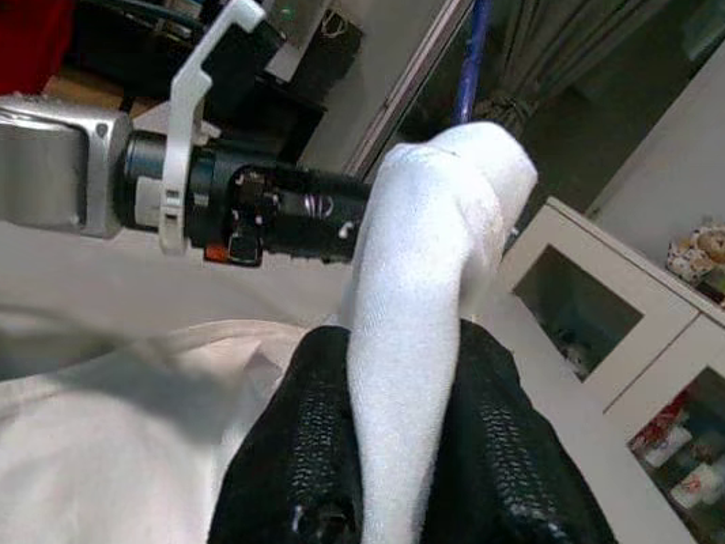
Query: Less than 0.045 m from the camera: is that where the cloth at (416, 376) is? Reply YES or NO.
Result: NO
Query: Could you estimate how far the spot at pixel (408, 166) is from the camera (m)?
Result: 0.083
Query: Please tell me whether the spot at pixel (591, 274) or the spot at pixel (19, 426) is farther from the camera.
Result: spot at pixel (591, 274)
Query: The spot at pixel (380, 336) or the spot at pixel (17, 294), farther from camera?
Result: spot at pixel (17, 294)
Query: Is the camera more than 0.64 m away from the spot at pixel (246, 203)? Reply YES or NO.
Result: NO
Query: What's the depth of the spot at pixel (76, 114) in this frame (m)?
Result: 0.243
